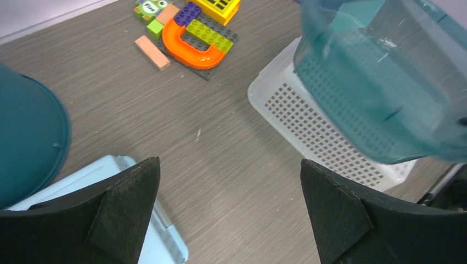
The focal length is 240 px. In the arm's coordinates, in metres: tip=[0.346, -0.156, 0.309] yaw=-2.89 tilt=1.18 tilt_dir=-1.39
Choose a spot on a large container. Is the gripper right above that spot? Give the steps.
Large container: pixel (34, 123)
Spot straight below the gripper: (203, 191)
Offset right in the image ≈ -0.242 m
Offset up in the image ≈ 0.083 m
Image right, in the arm's axes = (cos(yaw), sin(yaw)) = (cos(-2.89), sin(-2.89)) = (-0.969, -0.249)
Image up, in the arm's axes = (-sin(yaw), cos(yaw)) = (0.249, -0.969)
Move = offset right · image right + offset up · image up = -0.242 · (-0.969, -0.249) + 0.083 · (0.249, -0.969) = (0.255, -0.020) m
Goal = tip + move = (0.346, -0.156) + (0.255, -0.020) = (0.601, -0.176) m
Distance to move = √(0.255² + (-0.020)²) = 0.256 m
Lined up (within 0.02 m)? 0.256 ≥ 0.02, so no
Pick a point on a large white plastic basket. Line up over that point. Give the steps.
Large white plastic basket: pixel (279, 97)
Spot straight below the gripper: (203, 191)
Offset right in the image ≈ 0.129 m
Offset up in the image ≈ 0.165 m
Image right, in the arm's axes = (cos(yaw), sin(yaw)) = (cos(-2.89), sin(-2.89)) = (-0.969, -0.249)
Image up, in the arm's axes = (-sin(yaw), cos(yaw)) = (0.249, -0.969)
Move = offset right · image right + offset up · image up = 0.129 · (-0.969, -0.249) + 0.165 · (0.249, -0.969) = (-0.084, -0.192) m
Goal = tip + move = (0.346, -0.156) + (-0.084, -0.192) = (0.262, -0.348) m
Distance to move = √((-0.084)² + (-0.192)²) = 0.210 m
Lined up before the move (within 0.02 m)? 0.210 ≥ 0.02, so no
